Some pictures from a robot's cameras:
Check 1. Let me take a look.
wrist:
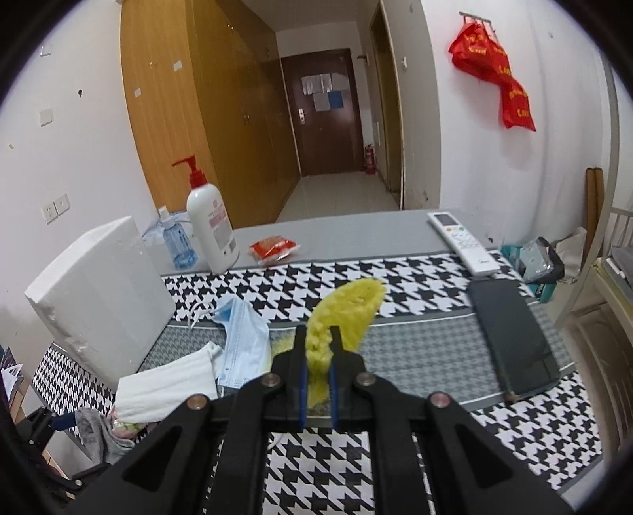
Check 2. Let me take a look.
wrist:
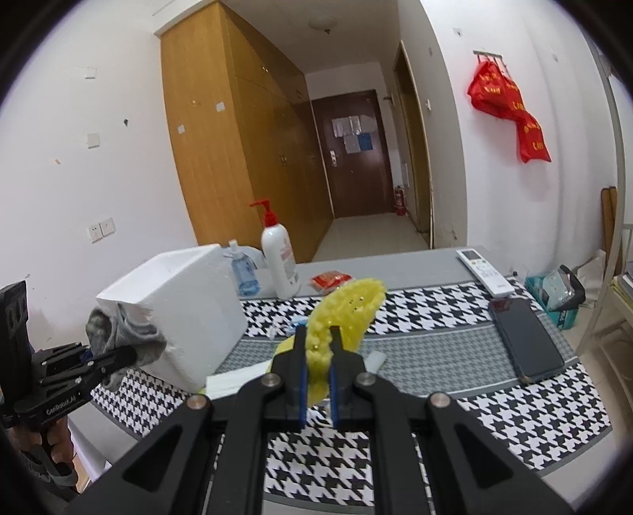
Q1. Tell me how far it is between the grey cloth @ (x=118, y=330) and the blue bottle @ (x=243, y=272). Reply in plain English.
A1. Straight-line distance, the grey cloth @ (x=118, y=330) to the blue bottle @ (x=243, y=272): 370 millimetres.

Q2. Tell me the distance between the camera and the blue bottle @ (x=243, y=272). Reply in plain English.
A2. The blue bottle @ (x=243, y=272) sits 522 millimetres from the camera.

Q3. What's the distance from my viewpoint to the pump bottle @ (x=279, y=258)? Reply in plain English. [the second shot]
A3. In camera coordinates, the pump bottle @ (x=279, y=258) has a depth of 452 millimetres.

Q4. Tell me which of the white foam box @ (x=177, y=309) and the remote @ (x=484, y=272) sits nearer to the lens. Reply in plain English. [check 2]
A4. Of the remote @ (x=484, y=272) and the white foam box @ (x=177, y=309), the one nearer the lens is the white foam box.

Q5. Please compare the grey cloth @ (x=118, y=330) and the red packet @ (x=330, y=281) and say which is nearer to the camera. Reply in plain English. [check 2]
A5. Looking at the grey cloth @ (x=118, y=330) and the red packet @ (x=330, y=281), what sits nearer the lens is the grey cloth.

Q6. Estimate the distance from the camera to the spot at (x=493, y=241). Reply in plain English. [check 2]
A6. The spot at (x=493, y=241) is at a depth of 1163 millimetres.

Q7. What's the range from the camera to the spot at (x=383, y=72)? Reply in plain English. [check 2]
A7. The spot at (x=383, y=72) appears at a camera distance of 2635 millimetres.

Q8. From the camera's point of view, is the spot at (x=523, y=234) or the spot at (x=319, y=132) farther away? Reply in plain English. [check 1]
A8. Between the spot at (x=319, y=132) and the spot at (x=523, y=234), the one lying at greater depth is the spot at (x=319, y=132).

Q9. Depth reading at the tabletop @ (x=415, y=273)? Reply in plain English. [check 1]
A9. The range from the camera to the tabletop @ (x=415, y=273) is 316 millimetres.

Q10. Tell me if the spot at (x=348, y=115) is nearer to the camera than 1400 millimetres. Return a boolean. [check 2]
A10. False

